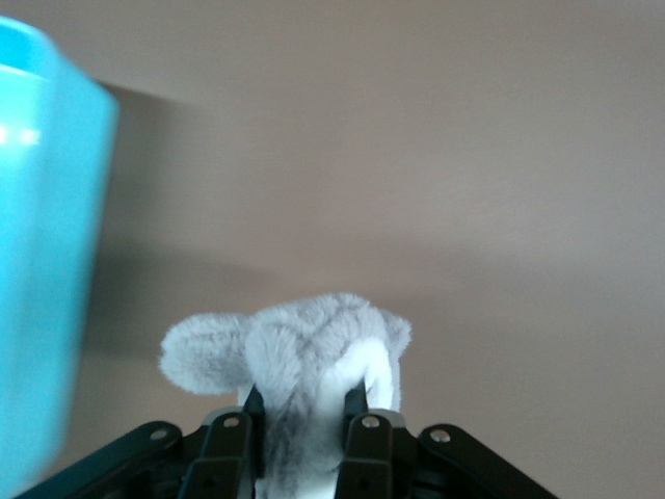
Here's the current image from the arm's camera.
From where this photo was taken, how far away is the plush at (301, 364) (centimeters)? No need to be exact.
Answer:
It's about 13 centimeters away.
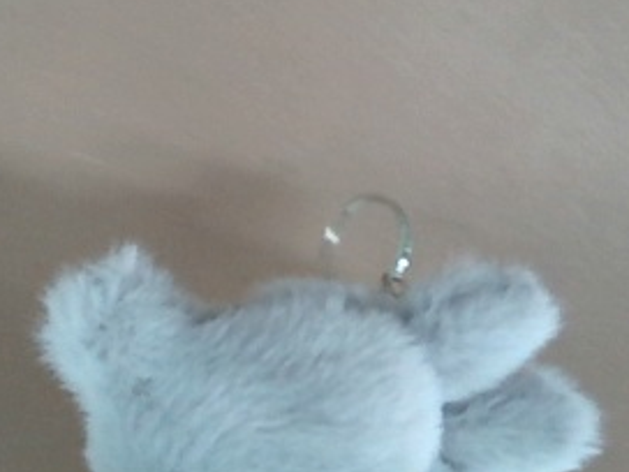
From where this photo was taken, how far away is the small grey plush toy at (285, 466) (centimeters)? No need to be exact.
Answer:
It's about 12 centimeters away.
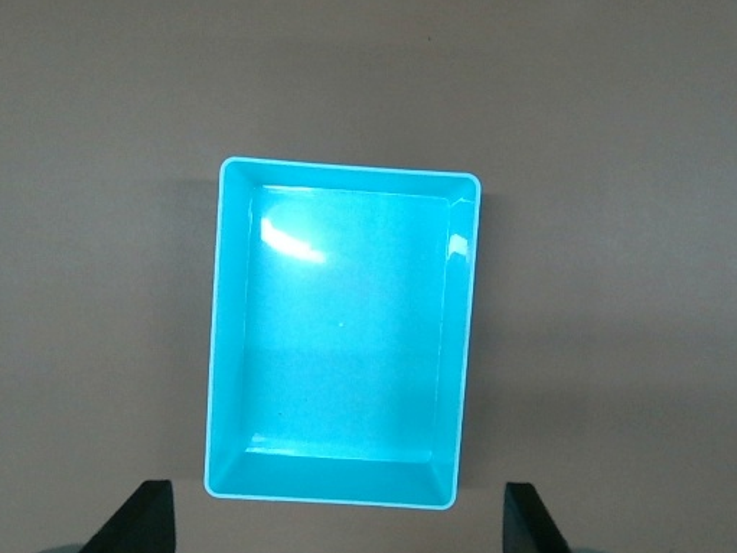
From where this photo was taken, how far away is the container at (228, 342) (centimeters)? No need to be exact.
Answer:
It's about 57 centimeters away.
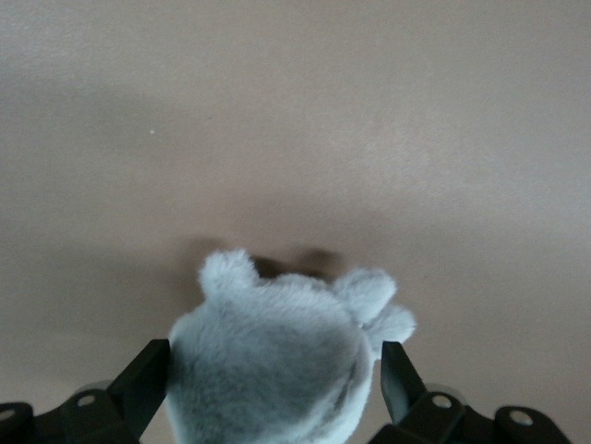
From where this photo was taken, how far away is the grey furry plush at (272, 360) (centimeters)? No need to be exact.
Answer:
It's about 13 centimeters away.
